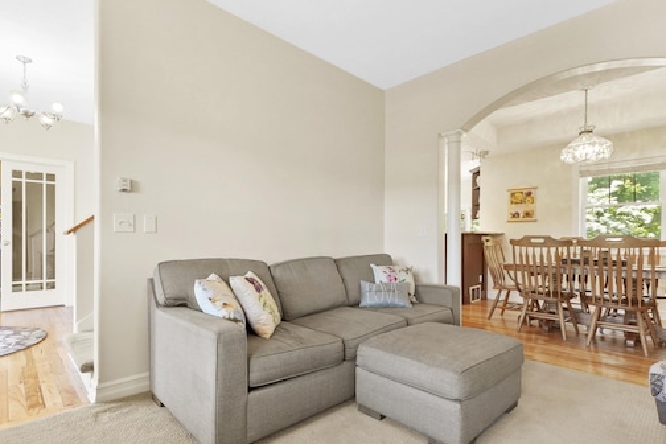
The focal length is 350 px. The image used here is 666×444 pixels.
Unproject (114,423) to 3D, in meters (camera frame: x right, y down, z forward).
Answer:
(-1.17, 1.08, 1.70)

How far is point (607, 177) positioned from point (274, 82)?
17.2 feet

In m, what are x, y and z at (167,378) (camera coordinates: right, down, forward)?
(-0.90, 0.85, 1.77)

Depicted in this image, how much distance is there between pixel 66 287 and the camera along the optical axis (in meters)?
4.69

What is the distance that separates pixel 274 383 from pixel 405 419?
27.0 inches

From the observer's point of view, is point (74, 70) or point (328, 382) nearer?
point (328, 382)

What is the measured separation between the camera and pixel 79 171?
15.8 feet

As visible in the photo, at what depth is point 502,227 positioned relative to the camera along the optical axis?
6.38 metres

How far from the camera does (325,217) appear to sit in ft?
11.3

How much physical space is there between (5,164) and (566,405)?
21.0 feet

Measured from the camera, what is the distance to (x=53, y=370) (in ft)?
7.70

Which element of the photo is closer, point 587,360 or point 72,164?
point 587,360

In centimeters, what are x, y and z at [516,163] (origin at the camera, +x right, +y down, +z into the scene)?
(307, -97, 629)

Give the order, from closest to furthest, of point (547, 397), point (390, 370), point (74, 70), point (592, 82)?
1. point (390, 370)
2. point (547, 397)
3. point (74, 70)
4. point (592, 82)

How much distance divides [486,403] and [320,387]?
0.82m

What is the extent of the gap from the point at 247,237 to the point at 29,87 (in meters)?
3.41

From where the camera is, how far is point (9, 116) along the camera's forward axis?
348 centimetres

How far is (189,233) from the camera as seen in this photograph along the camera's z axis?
240cm

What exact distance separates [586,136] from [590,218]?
167 centimetres

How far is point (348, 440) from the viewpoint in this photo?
165cm

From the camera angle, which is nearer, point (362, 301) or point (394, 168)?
point (362, 301)

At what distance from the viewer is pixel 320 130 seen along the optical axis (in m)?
3.46

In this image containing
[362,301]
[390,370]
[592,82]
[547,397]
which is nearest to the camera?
[390,370]
